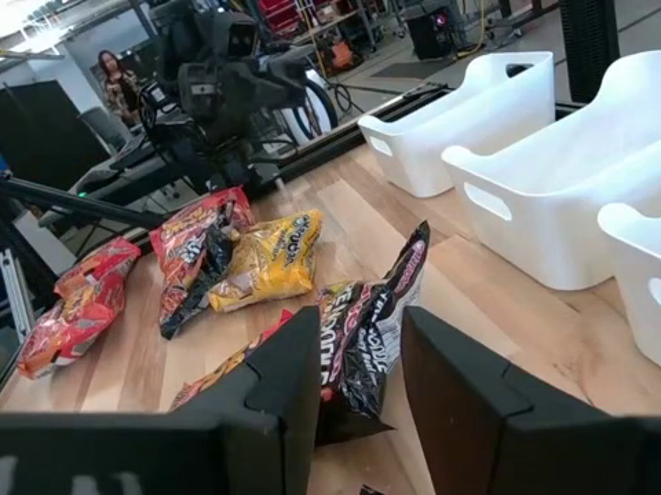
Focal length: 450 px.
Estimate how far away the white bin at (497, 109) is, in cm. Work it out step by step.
Actual size ≈ 20.0 cm
Edges: (381, 165), (552, 77)
Apparent size = √((552 − 381)² + (165 − 77)²) = 192 px
Distance = focal length × actual size ÷ apparent size = 450 × 20.0 ÷ 192 = 46.9 cm
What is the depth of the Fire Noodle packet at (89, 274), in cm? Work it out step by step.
Actual size ≈ 13.6 cm
Edges: (57, 293), (137, 247)
Apparent size = √((137 − 57)² + (293 − 247)²) = 92 px
Distance = focal length × actual size ÷ apparent size = 450 × 13.6 ÷ 92 = 66.5 cm
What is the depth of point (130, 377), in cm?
42.2
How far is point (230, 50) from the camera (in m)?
0.562
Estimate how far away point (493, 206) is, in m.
0.320
